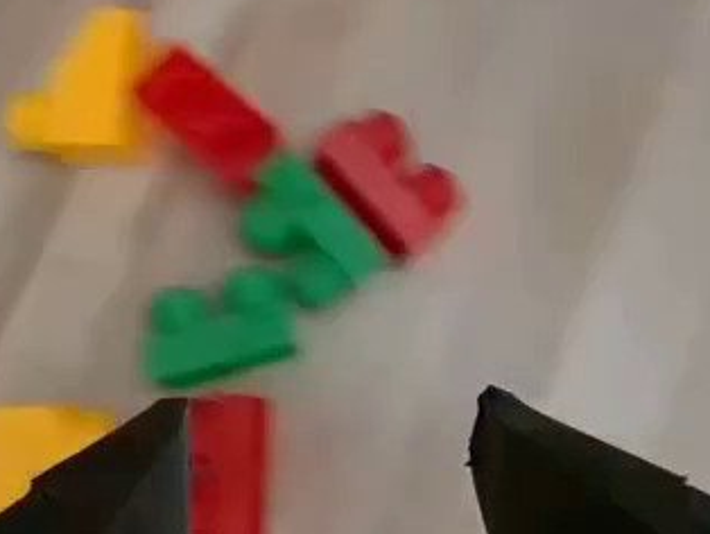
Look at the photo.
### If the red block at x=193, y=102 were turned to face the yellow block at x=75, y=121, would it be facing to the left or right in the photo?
Left

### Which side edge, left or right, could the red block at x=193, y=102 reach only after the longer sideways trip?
Right

